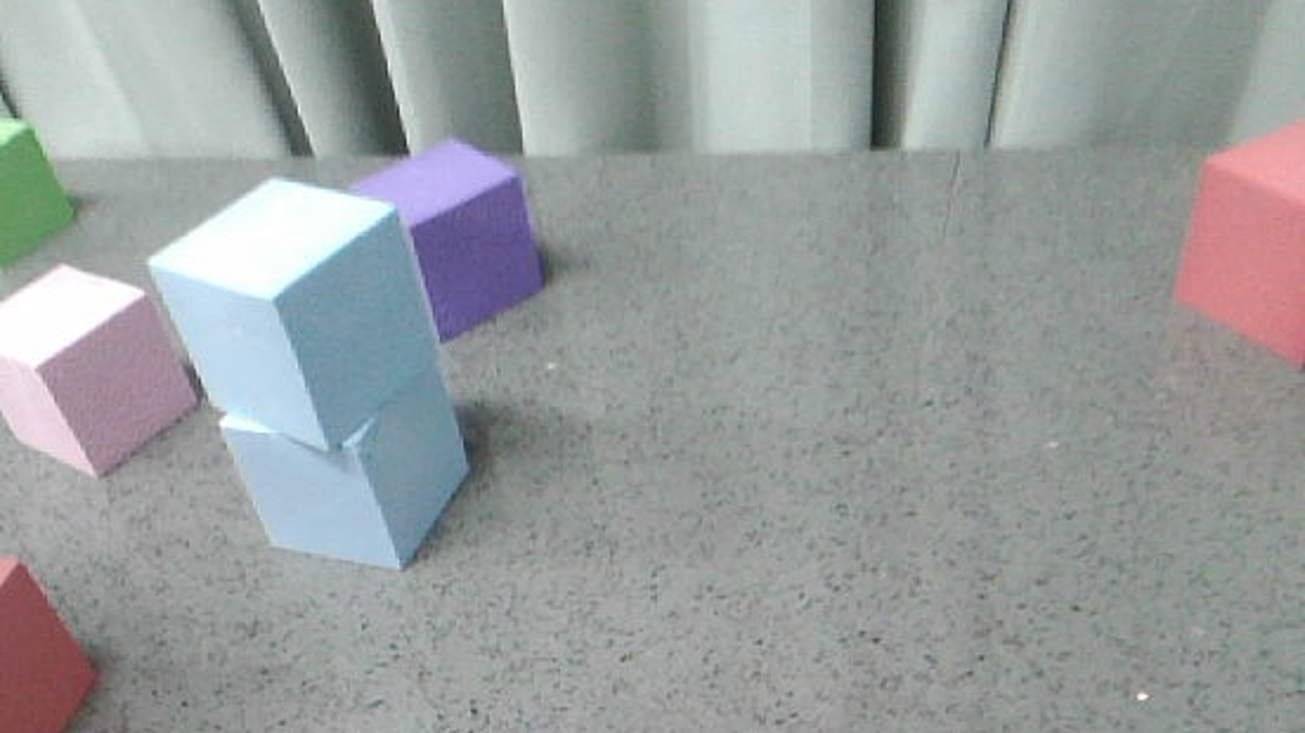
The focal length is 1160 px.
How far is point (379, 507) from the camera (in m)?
0.411
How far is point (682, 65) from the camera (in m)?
0.636
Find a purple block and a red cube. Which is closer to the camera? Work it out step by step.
Purple block: pixel (462, 202), depth: about 51.2 cm
Red cube: pixel (1244, 251), depth: about 43.1 cm
Comparison: 43.1 < 51.2
Closer: red cube
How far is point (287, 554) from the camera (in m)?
0.451
